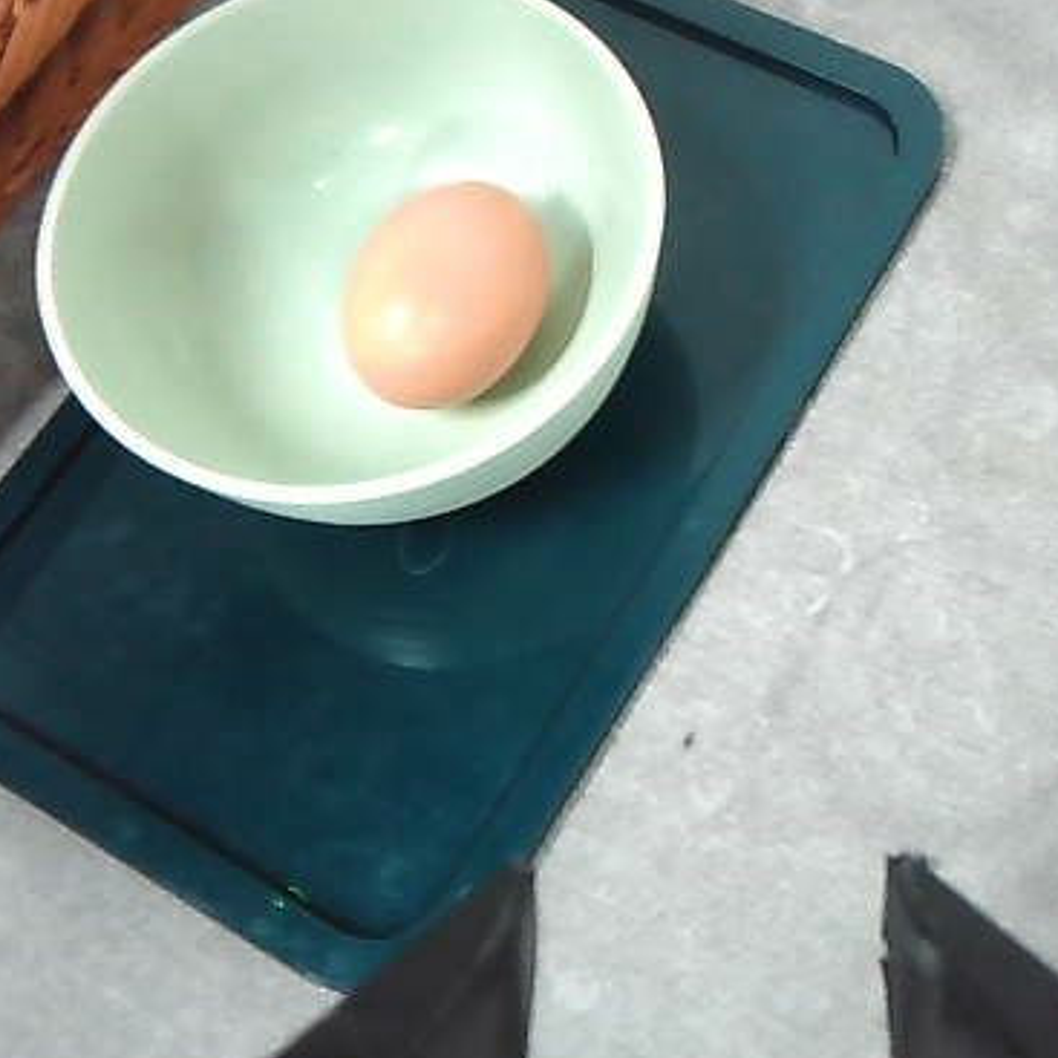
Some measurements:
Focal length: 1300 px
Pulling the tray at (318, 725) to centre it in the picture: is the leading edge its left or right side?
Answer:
right
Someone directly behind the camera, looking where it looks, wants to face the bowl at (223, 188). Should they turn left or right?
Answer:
left
